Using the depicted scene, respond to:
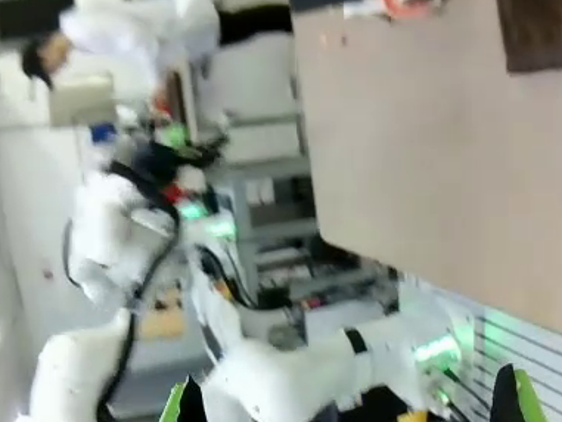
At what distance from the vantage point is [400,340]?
0.879m

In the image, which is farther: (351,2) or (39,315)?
(39,315)

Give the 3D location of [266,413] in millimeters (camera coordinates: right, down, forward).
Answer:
(-19, 302, 765)

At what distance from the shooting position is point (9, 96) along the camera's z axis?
14.935 feet

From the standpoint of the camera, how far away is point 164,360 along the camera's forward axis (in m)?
4.612

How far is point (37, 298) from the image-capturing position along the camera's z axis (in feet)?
15.998

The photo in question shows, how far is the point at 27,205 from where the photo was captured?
473.7cm

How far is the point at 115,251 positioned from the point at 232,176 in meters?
1.481

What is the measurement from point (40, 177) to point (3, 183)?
37.1 cm

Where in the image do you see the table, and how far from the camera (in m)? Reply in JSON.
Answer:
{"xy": [441, 173], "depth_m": 0.647}

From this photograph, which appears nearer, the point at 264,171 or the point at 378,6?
the point at 378,6

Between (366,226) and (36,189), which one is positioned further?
(36,189)

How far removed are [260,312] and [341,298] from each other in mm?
380

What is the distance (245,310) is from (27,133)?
3379mm

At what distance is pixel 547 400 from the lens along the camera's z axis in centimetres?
65.9

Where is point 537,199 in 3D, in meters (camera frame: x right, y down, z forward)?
(0.257, -0.013, 0.498)

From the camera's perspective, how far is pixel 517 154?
1.699 feet

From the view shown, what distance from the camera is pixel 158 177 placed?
0.840m
